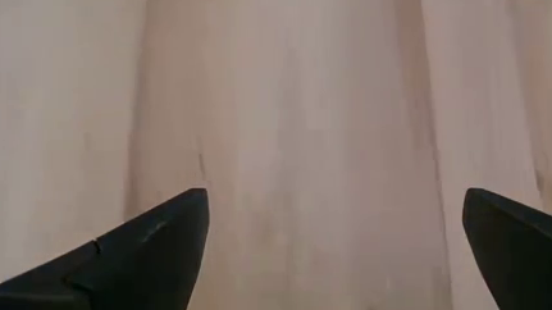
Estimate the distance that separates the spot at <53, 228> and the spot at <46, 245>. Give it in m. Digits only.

0.007

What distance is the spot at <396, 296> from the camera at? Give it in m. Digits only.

0.173

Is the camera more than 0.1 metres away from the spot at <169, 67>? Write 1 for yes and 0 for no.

1

